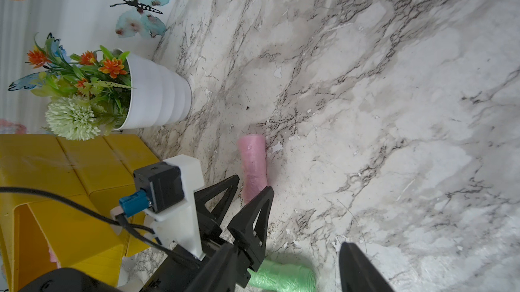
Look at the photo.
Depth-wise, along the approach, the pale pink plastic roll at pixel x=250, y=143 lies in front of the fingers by 20.8 cm.
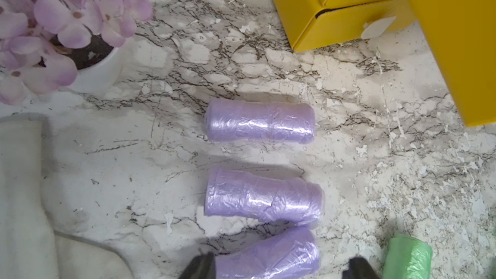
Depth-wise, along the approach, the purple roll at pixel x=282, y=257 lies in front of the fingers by 9.2 cm.
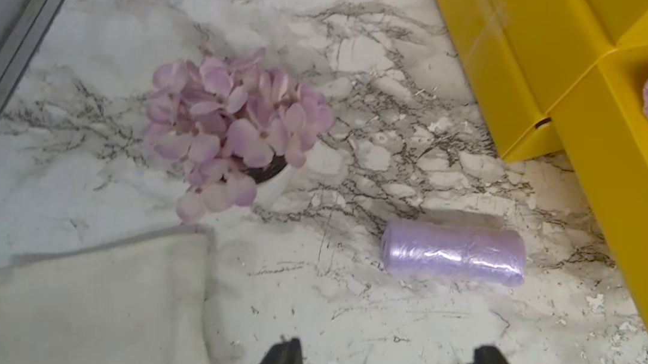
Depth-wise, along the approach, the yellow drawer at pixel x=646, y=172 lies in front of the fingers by 11.9 cm.
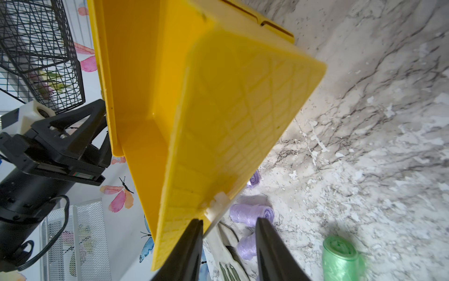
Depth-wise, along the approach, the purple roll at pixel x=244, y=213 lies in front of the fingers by 15.6 cm.
